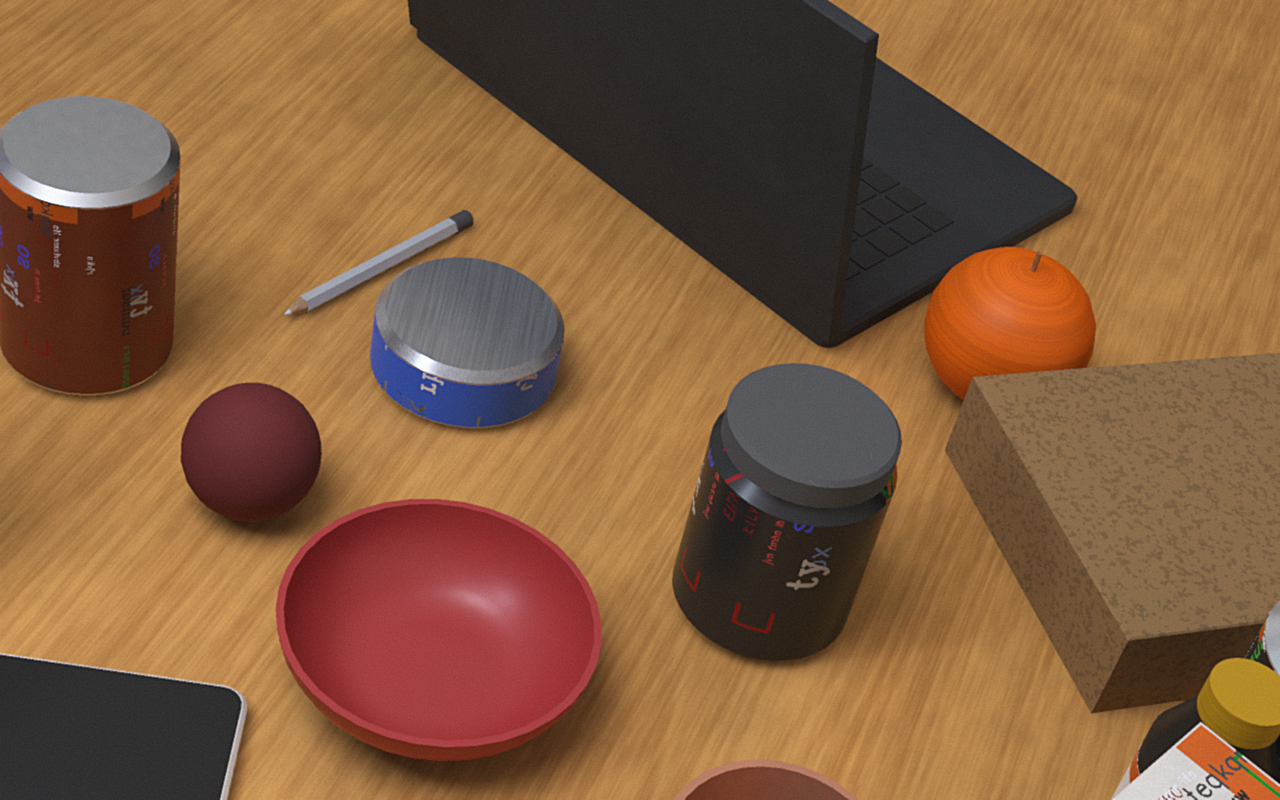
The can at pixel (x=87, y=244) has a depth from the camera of 84.3 centimeters.
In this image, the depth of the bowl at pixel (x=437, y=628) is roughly 83.8 centimeters.
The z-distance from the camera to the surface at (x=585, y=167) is 109.1 centimeters.
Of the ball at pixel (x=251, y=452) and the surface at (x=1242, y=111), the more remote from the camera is the surface at (x=1242, y=111).
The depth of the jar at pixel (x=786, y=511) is 80.2 centimeters.
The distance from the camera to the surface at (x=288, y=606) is 80.0 centimeters.
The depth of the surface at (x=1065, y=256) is 110.9 centimeters.
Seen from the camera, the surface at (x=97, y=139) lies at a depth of 85.7 centimeters.
